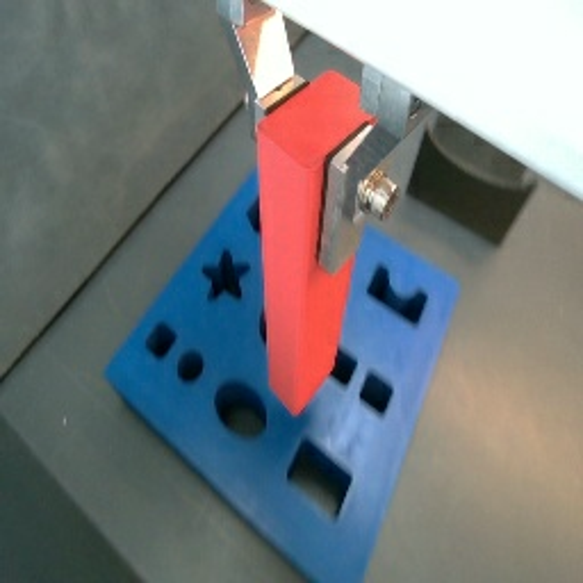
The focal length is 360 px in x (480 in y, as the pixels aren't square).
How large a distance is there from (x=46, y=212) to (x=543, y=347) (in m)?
0.514

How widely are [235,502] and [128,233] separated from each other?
27.5cm

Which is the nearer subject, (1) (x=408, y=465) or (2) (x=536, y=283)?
(1) (x=408, y=465)

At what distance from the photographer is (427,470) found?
311mm

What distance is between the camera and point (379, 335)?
0.308 m

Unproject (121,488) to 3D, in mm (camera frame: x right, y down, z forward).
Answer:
(-139, 125, 302)

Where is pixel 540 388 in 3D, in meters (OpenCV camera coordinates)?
(0.249, 0.069, 0.343)

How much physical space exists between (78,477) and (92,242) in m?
0.182

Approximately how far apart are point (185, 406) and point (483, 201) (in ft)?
1.149

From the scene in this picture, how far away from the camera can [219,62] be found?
492 millimetres

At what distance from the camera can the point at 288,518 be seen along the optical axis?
249mm

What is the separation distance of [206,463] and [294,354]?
0.119m

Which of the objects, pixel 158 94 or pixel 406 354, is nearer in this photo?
pixel 406 354

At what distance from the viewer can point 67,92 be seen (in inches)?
14.39

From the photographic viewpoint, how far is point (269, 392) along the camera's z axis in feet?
0.938

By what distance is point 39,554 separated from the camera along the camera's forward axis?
0.227 meters

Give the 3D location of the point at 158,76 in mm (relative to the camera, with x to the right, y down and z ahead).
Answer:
(-154, -199, 431)

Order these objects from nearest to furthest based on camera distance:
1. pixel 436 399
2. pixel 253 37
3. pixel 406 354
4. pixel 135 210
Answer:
1. pixel 253 37
2. pixel 406 354
3. pixel 436 399
4. pixel 135 210

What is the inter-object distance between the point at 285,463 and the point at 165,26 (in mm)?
409

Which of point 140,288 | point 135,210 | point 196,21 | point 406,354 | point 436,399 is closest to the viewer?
point 406,354

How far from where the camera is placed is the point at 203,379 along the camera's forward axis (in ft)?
0.951

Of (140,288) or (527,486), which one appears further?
(140,288)

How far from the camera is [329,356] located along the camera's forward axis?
0.735 feet
